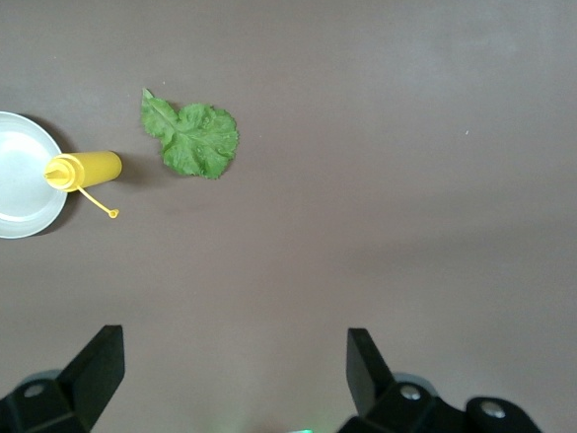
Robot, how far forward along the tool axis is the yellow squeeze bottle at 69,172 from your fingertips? The remaining forward travel before the fingers are even with the yellow squeeze bottle at 69,172 is 30.6 cm.
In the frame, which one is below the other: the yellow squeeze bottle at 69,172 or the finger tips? In the frame, the finger tips are below the yellow squeeze bottle at 69,172.
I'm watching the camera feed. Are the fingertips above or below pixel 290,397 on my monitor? In the photo, the fingertips are above pixel 290,397.
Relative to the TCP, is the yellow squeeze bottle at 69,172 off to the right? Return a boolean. False
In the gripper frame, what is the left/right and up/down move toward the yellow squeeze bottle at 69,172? The sideways and vertical offset from the gripper's axis to the yellow squeeze bottle at 69,172 is 22.1 cm left and 5.6 cm up.
